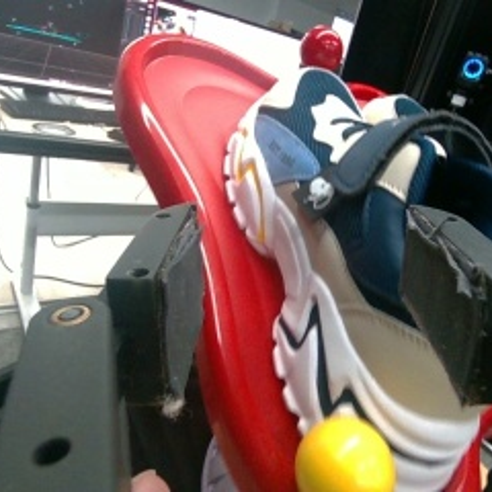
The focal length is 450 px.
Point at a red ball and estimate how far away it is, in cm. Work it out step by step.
Position in the image: (320, 42)
Opposite edges: (301, 42), (341, 51)
Apparent size = sqrt((341 - 301)**2 + (51 - 42)**2) = 41 px
Actual size ~ 2.9 cm
Distance = focal length * actual size / apparent size = 450 * 2.9 / 41 = 31.8 cm
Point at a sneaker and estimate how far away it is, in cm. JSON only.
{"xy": [357, 363], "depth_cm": 16.3}
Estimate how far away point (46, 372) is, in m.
0.061
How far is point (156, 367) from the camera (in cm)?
8.1
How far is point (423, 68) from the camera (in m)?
1.399
